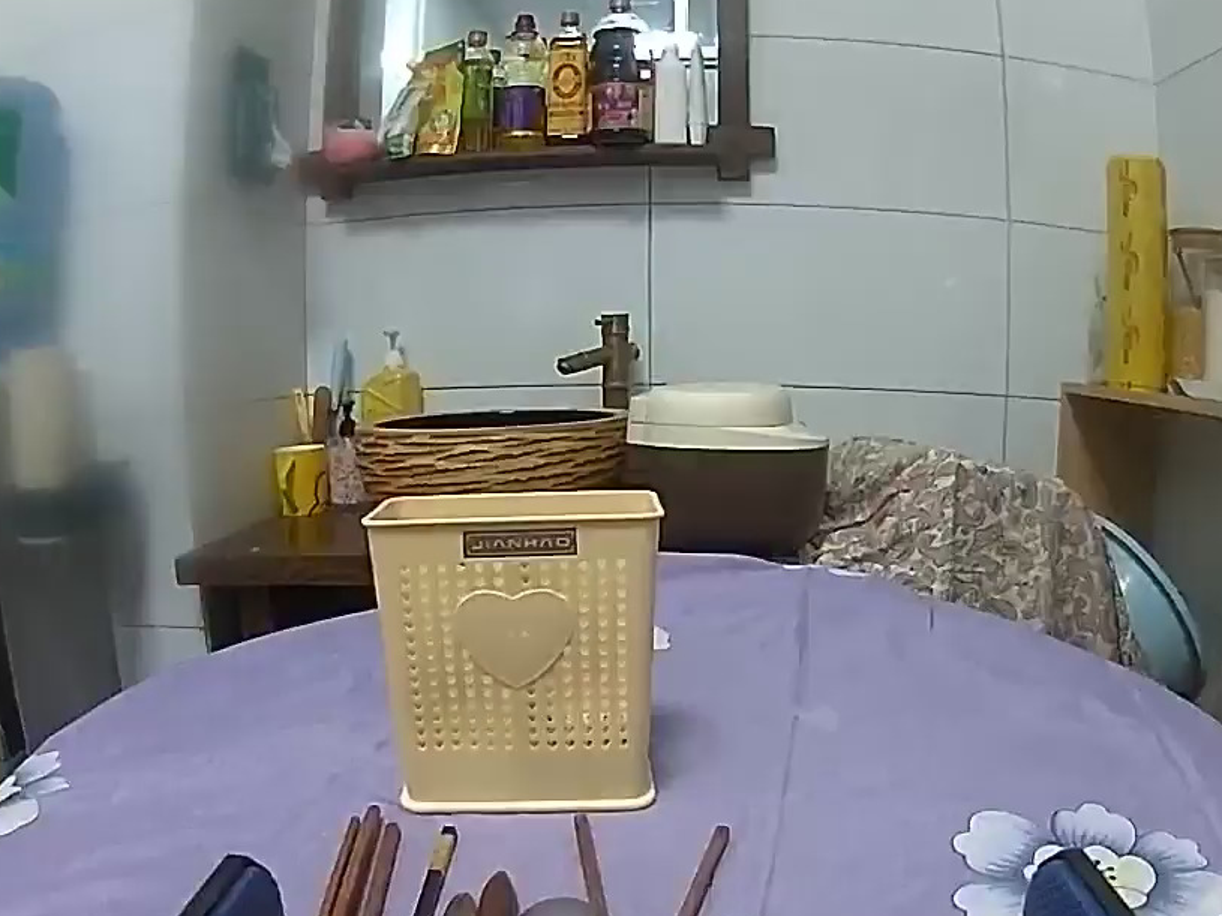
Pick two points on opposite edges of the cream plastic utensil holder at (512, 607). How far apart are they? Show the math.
Real size ≈ 13.1 cm
Edges: (384, 655), (651, 649)
Size in pixels = sqrt((651 - 384)^2 + (655 - 649)^2) = 267 px
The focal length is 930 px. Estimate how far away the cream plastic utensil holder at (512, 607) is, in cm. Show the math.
Distance = focal length * real size / size in pixels = 930 * 13.1 / 267 = 45.6 cm
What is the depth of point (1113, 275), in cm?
120.5
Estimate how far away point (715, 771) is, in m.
0.51
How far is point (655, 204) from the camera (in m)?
1.39
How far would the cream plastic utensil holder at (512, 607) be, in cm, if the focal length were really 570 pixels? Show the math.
Distance = focal length * real size / size in pixels = 570 * 13.1 / 267 = 28.0 cm
